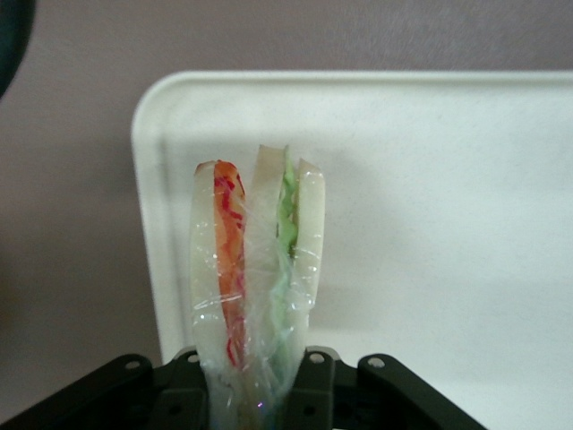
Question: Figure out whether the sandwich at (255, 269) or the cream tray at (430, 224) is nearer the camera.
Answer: The sandwich.

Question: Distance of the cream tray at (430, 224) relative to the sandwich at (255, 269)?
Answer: 4.2 in.

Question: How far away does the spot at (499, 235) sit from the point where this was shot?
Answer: 7.0 in.

